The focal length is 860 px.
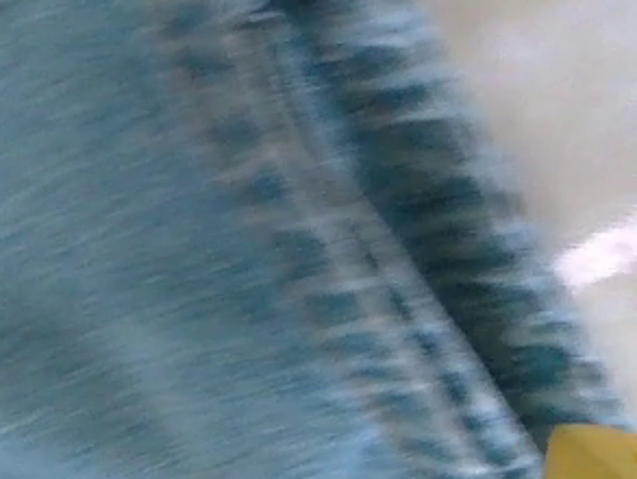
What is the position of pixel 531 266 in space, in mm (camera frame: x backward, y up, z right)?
(-167, -5, 40)

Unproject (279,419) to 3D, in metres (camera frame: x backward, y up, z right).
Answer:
(-0.182, -0.037, -0.008)

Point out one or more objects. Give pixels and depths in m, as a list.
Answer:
- cuff [416, 247]: 0.164 m

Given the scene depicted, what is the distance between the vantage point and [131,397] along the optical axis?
181 mm

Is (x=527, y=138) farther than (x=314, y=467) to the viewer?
No

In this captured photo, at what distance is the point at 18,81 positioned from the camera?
15.5cm

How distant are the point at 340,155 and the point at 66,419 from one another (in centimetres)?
8.3

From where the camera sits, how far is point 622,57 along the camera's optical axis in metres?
0.153

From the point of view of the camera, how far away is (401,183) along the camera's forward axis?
159mm

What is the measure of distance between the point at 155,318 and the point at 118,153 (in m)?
0.035

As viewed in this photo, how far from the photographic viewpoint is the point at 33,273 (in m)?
0.171

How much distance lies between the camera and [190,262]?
0.169m

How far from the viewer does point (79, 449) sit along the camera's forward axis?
0.187 m

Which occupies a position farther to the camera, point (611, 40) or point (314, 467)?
point (314, 467)

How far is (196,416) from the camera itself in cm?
18.3

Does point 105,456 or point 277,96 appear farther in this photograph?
point 105,456

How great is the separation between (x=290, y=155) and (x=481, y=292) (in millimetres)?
45

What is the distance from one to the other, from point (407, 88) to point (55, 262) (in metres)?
0.078
